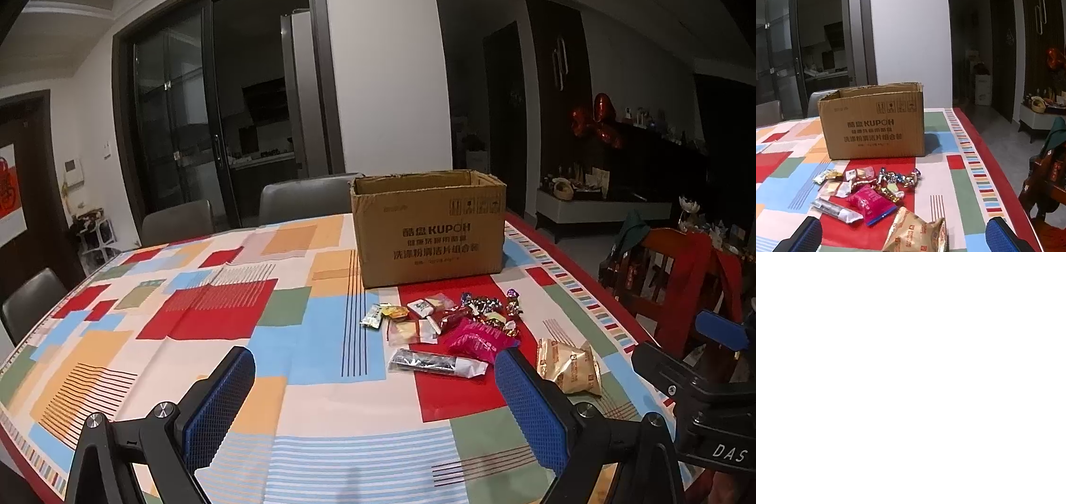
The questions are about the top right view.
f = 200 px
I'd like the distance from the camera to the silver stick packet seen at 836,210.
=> 10.8 in
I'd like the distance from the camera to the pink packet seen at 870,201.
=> 11.2 in
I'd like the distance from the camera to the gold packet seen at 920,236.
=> 8.0 in
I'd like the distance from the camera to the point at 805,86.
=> 66.8 in
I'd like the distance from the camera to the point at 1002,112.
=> 120.3 in
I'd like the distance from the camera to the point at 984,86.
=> 137.7 in
